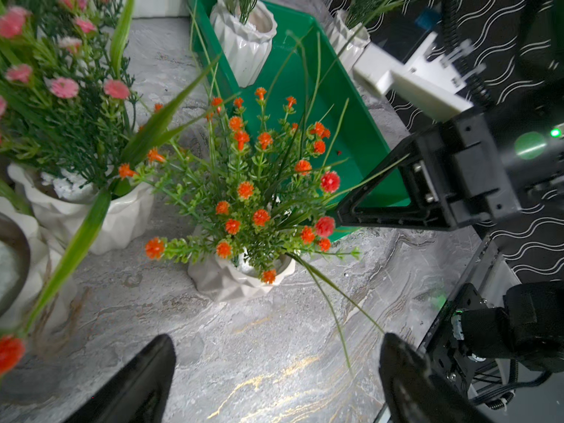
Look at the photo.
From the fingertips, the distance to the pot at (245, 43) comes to 347 millimetres.
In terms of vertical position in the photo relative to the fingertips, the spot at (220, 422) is further down.
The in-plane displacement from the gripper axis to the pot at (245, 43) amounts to 44 millimetres to the left and 123 millimetres up.
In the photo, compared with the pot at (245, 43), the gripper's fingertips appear lower.
